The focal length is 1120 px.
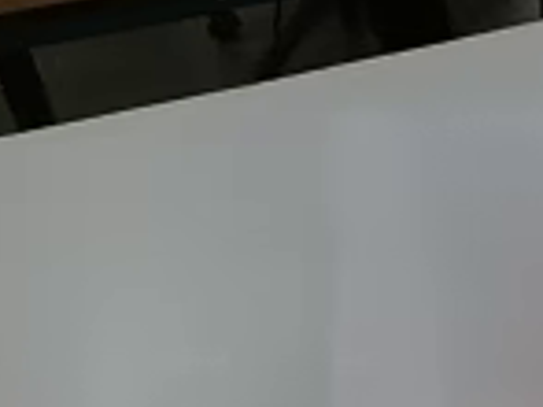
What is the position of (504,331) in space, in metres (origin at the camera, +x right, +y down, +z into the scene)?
(0.089, 0.049, 0.425)

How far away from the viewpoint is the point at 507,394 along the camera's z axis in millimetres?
400

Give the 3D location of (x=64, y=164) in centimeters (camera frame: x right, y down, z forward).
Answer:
(-10.7, -2.0, 58.3)

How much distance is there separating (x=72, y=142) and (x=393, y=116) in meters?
0.171

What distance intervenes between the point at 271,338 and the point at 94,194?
15.1 centimetres

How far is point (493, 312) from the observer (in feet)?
1.425

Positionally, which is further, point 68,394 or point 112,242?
point 112,242

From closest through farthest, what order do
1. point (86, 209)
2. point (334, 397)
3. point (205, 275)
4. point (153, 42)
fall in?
point (334, 397) < point (205, 275) < point (86, 209) < point (153, 42)

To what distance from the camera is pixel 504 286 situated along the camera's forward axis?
44.5 cm

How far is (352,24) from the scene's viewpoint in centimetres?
241.6

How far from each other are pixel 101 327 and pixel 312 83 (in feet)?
0.633

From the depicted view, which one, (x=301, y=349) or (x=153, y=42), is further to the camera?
(x=153, y=42)

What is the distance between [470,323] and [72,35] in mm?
807

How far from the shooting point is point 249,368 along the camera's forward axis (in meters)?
0.436

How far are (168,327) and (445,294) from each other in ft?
0.379

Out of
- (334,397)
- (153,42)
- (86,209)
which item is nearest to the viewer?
(334,397)

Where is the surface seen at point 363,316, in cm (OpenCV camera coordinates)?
(3.7, 4.5, 44.7)

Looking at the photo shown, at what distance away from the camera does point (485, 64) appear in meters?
0.576

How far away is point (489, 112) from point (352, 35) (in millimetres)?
1896

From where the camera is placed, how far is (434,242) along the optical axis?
18.69 inches

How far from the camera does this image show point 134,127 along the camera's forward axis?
599 millimetres

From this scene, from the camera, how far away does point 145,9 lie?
1.131 m

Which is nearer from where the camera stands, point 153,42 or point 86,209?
point 86,209
